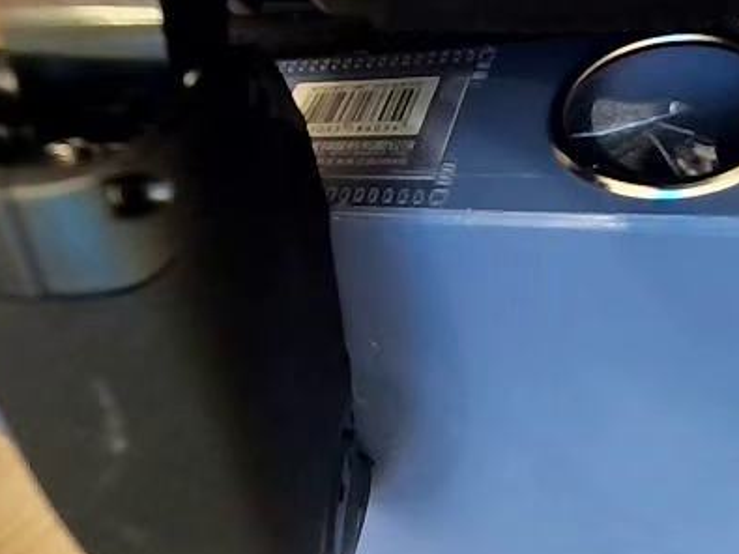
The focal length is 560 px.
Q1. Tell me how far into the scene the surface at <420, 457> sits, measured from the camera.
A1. About 11.0 centimeters

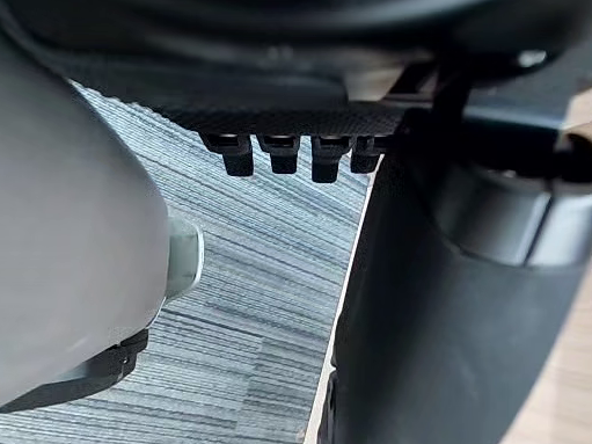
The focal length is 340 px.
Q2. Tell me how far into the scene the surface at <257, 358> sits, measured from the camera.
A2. About 51.3 centimeters

